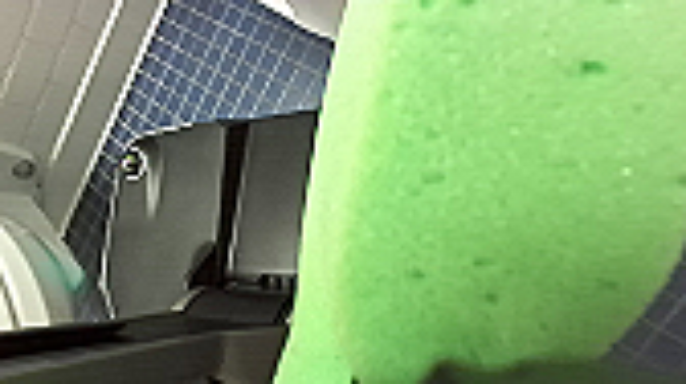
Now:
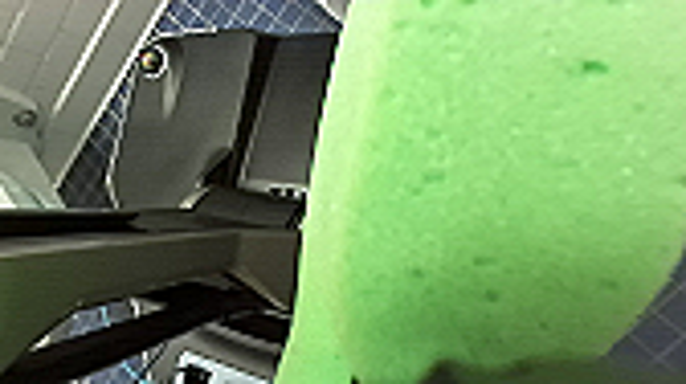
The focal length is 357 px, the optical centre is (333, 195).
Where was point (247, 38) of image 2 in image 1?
[218, 131]
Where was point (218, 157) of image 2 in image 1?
[203, 253]
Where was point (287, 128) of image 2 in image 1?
[268, 213]
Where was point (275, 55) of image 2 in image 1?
[247, 140]
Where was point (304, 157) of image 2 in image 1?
[289, 242]
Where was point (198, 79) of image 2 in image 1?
[176, 176]
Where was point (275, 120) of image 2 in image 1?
[256, 205]
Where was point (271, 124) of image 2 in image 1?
[252, 210]
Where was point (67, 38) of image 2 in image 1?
[55, 138]
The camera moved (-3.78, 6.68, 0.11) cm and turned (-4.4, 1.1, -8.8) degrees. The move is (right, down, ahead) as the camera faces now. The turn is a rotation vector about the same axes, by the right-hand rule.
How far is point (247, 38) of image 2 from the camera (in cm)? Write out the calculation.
Match in image 1: (218, 131)
Lens distortion: small
With the camera's turn undone = (218, 131) rotated by (4.4, -1.1, 8.8) degrees = (222, 84)
Disparity in y = 84 - 38 = 46 px
Pixels from centre = 84 - 195 = -111 px
Depth = (focal length * move down - pixels from centre * move ahead) / disparity = (357 * 6.68 - (-111) * 0.11) / 46 = (2384.76 - (-12.21)) / 46 = 2396.97 / 46 = 52.1 cm
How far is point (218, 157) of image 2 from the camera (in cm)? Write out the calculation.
Match in image 1: (203, 253)
Lens distortion: small
With the camera's turn undone = (203, 253) rotated by (4.4, -1.1, 8.8) degrees = (191, 205)
Disparity in y = 205 - 157 = 48 px
Pixels from centre = 205 - 195 = 10 px
Depth = (focal length * move down - pixels from centre * move ahead) / disparity = (357 * 6.68 - 10 * 0.11) / 48 = (2384.76 - 1.1) / 48 = 2383.66 / 48 = 49.7 cm
